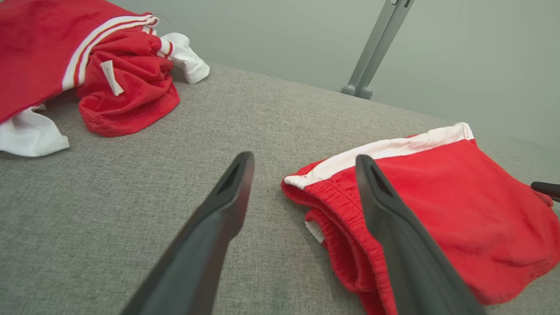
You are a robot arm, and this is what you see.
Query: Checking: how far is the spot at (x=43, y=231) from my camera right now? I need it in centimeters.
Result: Roughly 14.9 cm from the viewpoint.
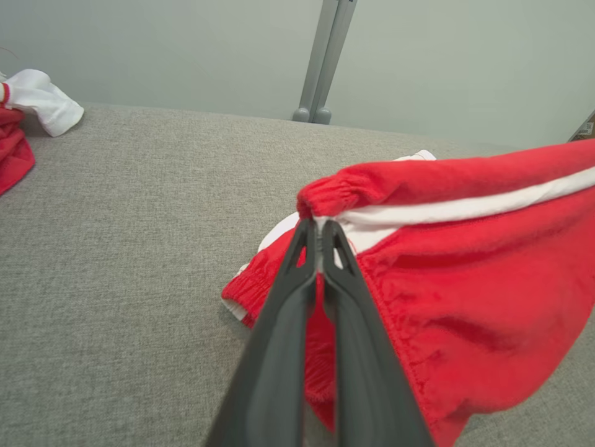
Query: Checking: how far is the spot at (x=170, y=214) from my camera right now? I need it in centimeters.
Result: Roughly 21.8 cm from the viewpoint.
